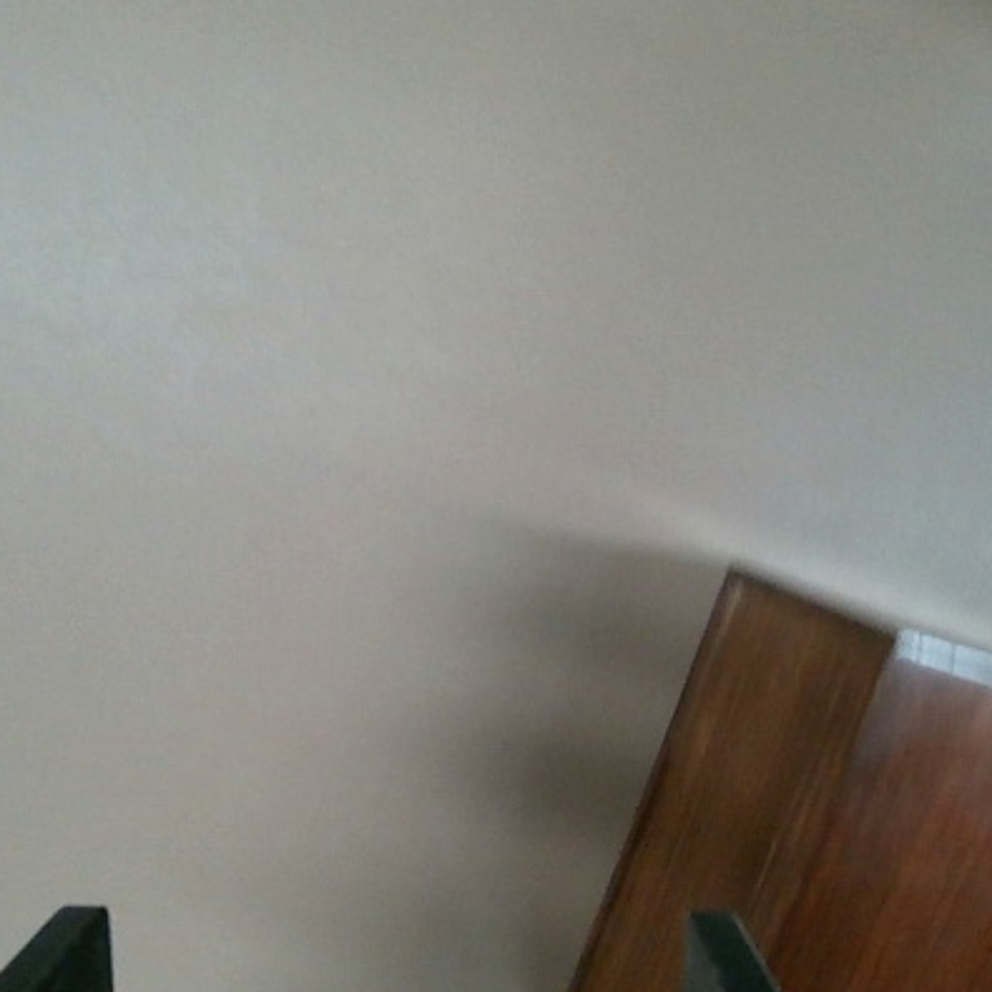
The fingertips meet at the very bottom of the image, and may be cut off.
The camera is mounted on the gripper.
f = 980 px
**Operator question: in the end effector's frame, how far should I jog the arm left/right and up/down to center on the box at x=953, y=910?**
Move 8.5 in to the right and 3.5 in down.

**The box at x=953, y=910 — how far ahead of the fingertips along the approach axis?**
Around 9.0 in to go.

